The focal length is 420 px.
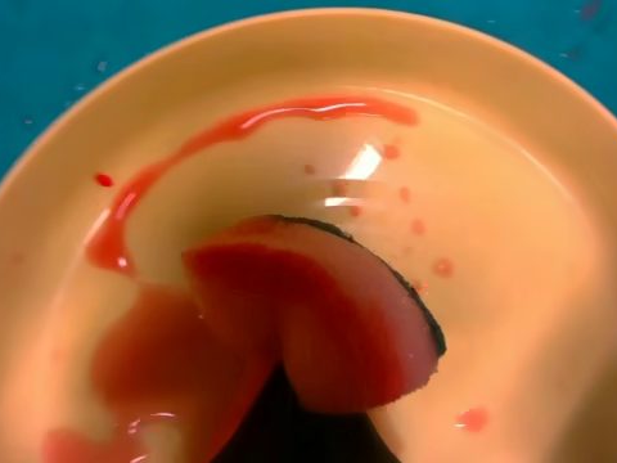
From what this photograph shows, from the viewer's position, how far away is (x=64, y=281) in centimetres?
10.4

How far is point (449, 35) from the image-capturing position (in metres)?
0.11

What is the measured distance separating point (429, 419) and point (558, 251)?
0.194ft

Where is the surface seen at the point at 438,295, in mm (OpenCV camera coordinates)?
(36, 17, 114)

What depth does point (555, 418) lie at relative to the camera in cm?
11.8

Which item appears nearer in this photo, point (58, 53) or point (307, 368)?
point (307, 368)

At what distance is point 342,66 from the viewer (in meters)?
0.11

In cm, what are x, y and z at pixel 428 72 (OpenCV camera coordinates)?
(3.1, -4.1, 10.9)

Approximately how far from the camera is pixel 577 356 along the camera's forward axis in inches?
4.67

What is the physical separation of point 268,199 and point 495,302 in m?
0.07

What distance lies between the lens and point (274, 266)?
9.1 cm

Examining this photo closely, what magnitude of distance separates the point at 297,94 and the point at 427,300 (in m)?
0.07

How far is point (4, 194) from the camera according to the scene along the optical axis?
0.10 metres

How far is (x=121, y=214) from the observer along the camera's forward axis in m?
0.10

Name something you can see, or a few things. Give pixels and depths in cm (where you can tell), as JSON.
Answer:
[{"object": "plate", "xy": [536, 257], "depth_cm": 11.7}, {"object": "red sponge", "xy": [324, 320]}]

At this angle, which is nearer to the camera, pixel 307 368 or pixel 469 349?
pixel 307 368

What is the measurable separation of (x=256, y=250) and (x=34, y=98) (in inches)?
2.86
